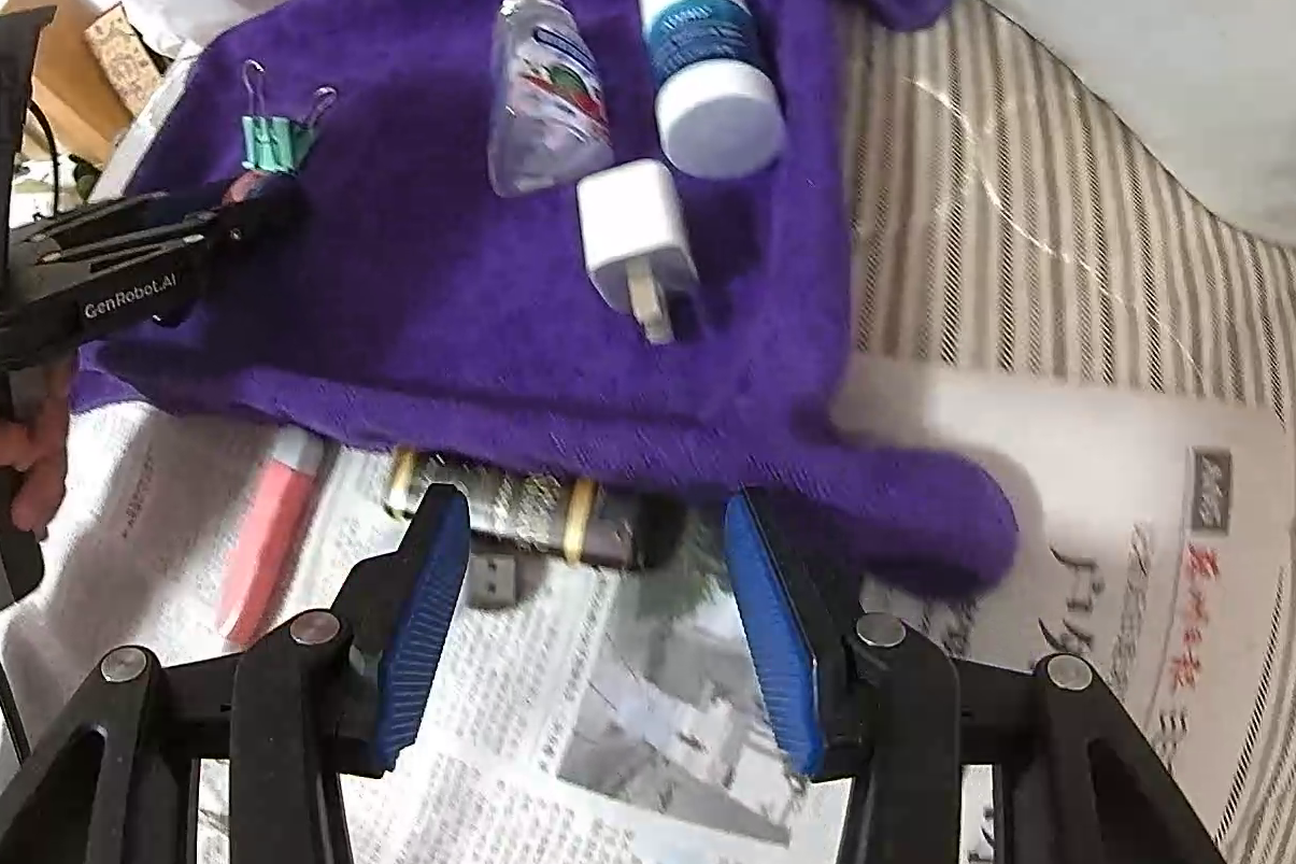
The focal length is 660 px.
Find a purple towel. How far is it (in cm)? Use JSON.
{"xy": [436, 313], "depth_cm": 21.0}
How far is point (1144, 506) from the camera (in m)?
0.113
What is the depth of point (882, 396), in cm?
15.6
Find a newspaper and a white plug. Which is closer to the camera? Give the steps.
Newspaper: at (592, 818), depth ≈ 13.2 cm
White plug: at (627, 206), depth ≈ 16.9 cm
Comparison: 13.2 < 16.9
Closer to the camera: newspaper
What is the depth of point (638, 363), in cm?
17.8
